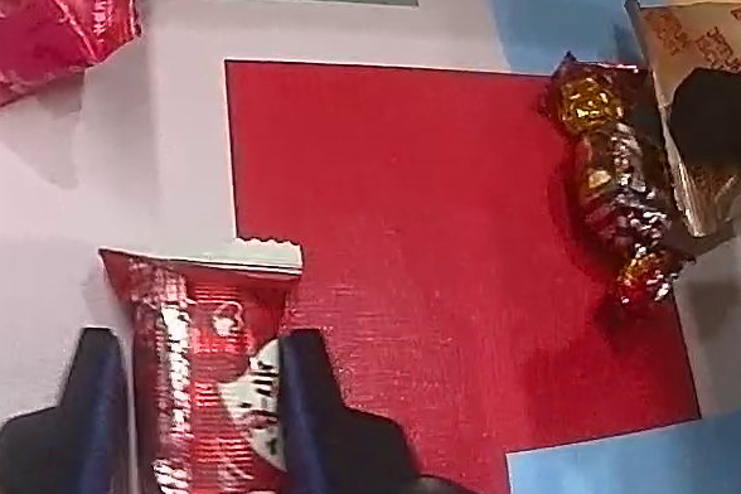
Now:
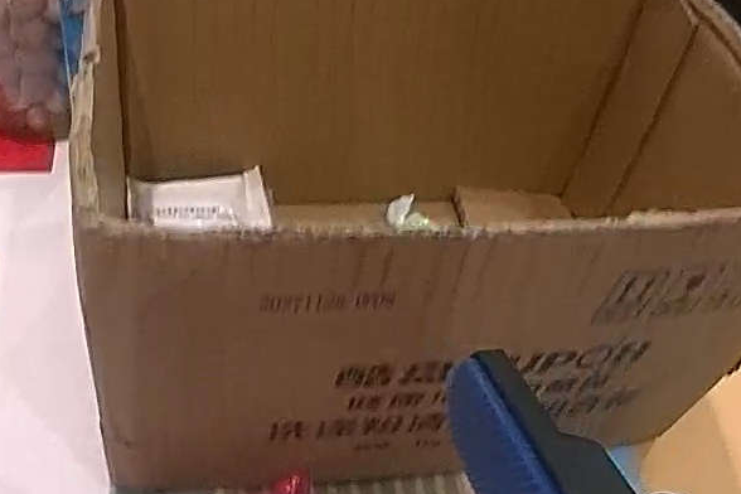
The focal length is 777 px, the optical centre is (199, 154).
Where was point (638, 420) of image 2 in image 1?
out of view
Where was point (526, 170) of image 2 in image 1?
out of view
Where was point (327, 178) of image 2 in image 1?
out of view
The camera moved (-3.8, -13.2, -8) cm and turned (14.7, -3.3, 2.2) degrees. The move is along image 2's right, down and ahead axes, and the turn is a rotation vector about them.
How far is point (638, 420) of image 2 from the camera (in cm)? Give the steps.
Same point in image 1: out of view, so can't triangulate
Estimated depth ~ 25.3 cm
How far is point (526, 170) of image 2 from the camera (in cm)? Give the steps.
Same point in image 1: out of view, so can't triangulate
Estimated depth ~ 35.6 cm
